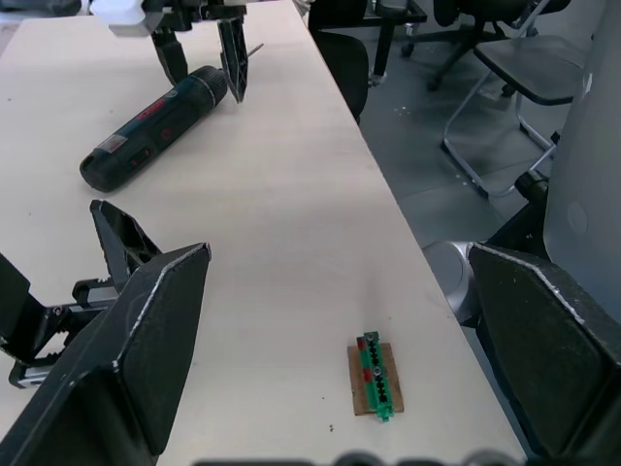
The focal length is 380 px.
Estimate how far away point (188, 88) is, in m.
0.364
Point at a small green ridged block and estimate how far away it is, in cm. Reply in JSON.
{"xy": [372, 359], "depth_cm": 22.3}
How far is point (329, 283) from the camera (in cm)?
26.9
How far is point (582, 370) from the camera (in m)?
0.062
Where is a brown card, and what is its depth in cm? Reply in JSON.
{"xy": [359, 393], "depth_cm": 22.0}
